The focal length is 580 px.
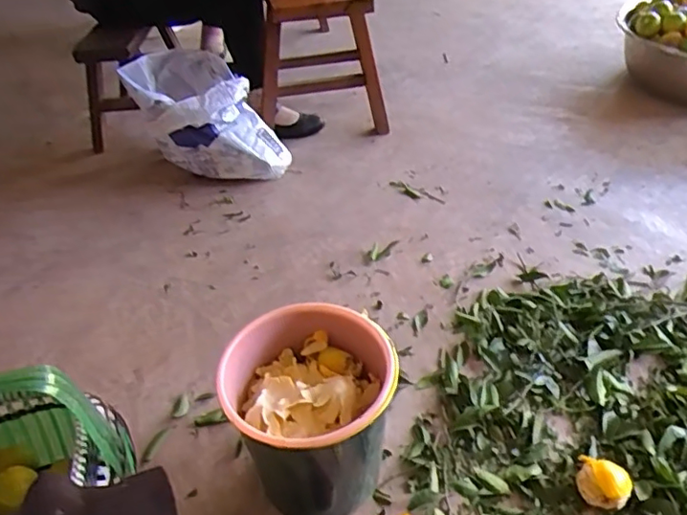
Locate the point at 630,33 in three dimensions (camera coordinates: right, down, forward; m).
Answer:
(0.853, -0.665, 1.740)

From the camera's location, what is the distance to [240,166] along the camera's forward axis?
144.1cm

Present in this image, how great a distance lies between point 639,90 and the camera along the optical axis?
5.598 feet

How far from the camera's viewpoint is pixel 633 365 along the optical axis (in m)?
0.984

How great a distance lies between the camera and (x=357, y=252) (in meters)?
1.258

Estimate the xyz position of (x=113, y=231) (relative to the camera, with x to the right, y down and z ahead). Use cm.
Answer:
(-53.1, -6.1, 134.9)

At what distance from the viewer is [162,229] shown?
4.394ft

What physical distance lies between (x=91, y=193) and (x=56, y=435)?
29.88 inches

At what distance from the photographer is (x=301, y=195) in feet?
4.671

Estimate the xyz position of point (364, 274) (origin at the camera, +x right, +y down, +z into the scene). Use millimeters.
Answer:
(42, 34, 1203)

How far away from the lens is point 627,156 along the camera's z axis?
1.472 meters

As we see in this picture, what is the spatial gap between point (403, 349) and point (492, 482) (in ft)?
0.938

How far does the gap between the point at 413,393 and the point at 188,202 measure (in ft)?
2.425

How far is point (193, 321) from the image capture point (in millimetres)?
1130

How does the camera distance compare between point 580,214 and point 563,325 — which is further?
point 580,214

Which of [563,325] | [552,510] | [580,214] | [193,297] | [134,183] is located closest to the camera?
[552,510]

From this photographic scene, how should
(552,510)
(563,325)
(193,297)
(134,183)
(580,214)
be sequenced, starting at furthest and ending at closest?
(134,183)
(580,214)
(193,297)
(563,325)
(552,510)

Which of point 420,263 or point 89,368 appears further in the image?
point 420,263

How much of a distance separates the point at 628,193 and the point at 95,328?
1.208 meters

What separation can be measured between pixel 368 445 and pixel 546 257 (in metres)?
0.564

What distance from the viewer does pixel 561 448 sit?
2.914 feet

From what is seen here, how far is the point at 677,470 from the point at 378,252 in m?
0.660
